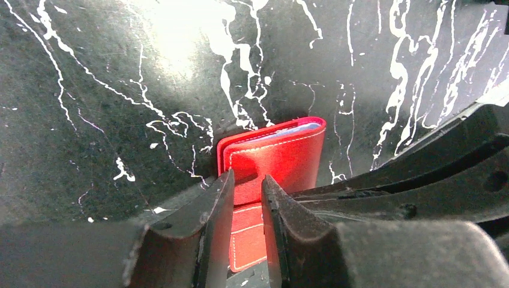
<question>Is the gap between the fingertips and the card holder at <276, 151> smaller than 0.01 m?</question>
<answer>No.</answer>
